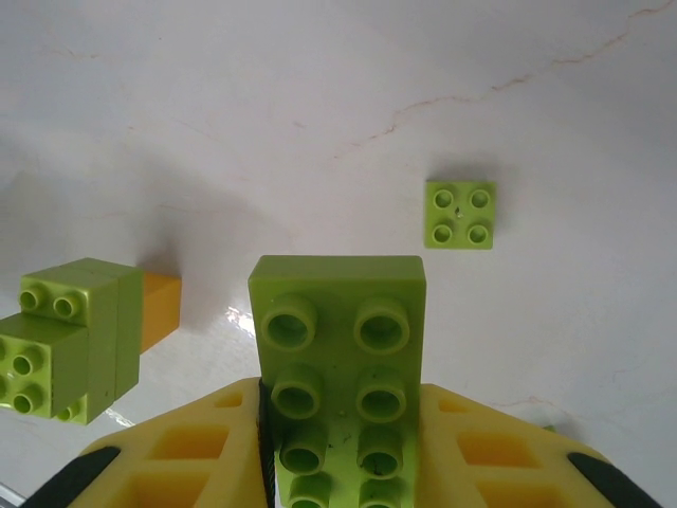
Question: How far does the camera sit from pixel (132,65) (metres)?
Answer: 0.223

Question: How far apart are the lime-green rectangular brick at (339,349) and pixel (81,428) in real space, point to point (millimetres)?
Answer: 284

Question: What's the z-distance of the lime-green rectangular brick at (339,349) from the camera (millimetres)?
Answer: 80

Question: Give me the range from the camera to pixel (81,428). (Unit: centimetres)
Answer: 28.0

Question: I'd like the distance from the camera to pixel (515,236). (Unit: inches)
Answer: 8.3

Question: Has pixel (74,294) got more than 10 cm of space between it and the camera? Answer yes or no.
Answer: Yes

